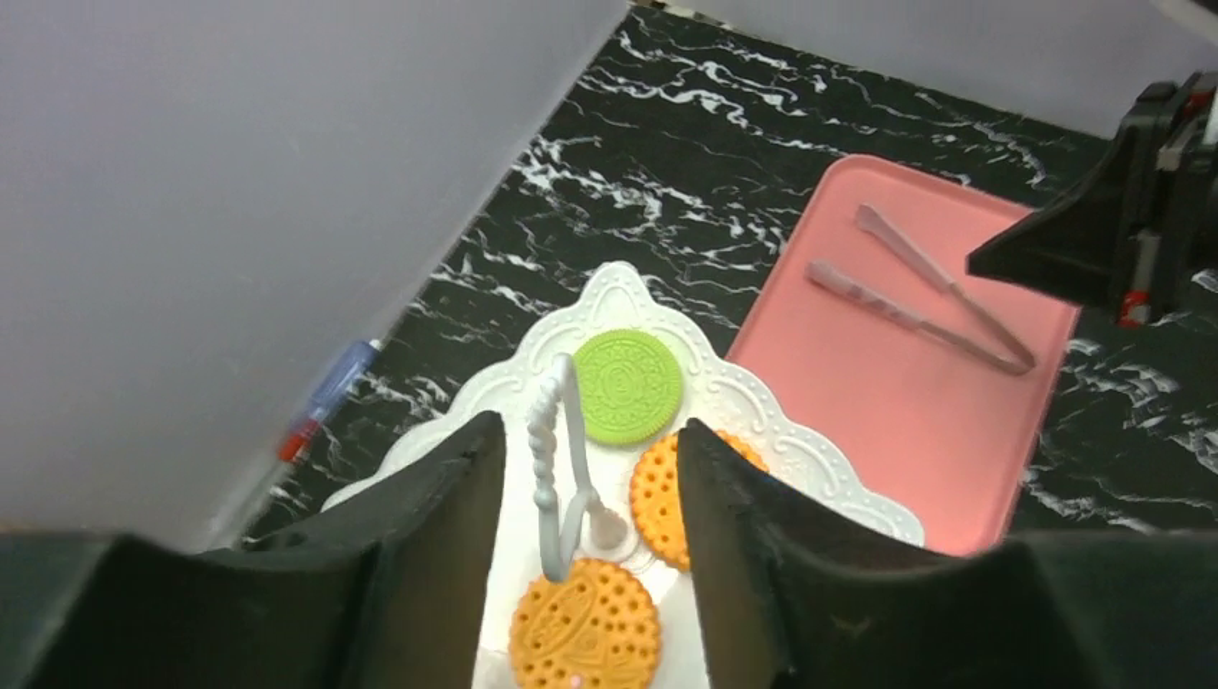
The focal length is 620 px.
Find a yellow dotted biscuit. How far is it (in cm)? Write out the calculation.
Location: (585, 623)
Endpoints: (512, 623), (658, 623)
Span in pixels = 658 - 512 = 146 px
True span ≈ 4.6 cm
Distance from the camera = focal length × true span / span in pixels = 620 × 4.6 / 146 = 19.5 cm
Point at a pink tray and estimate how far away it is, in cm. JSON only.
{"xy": [928, 416], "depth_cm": 46.4}
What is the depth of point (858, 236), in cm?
53.5
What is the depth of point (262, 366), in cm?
48.0
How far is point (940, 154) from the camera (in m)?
0.562
